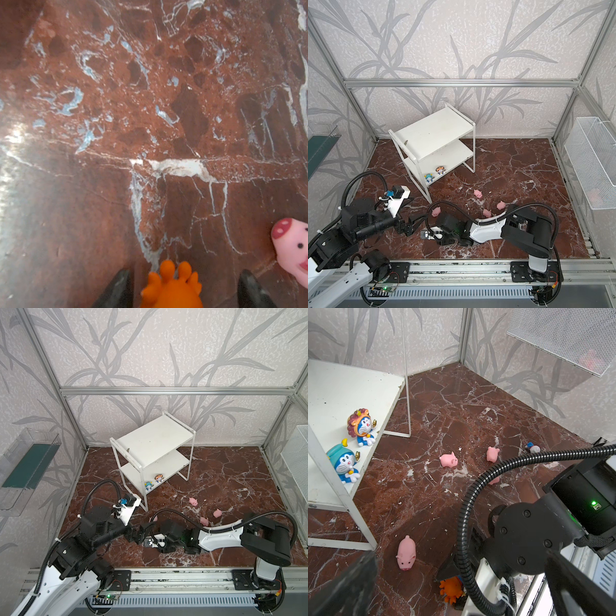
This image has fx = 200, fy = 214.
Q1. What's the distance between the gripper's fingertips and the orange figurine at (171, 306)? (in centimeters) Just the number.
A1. 1.2

